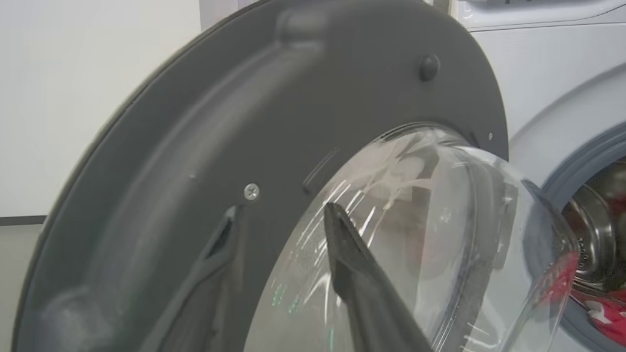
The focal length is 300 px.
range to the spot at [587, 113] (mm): 351
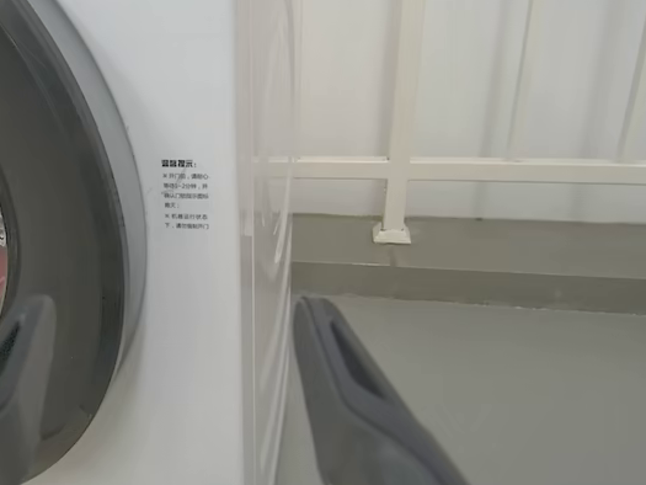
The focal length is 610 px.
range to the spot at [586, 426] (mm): 938
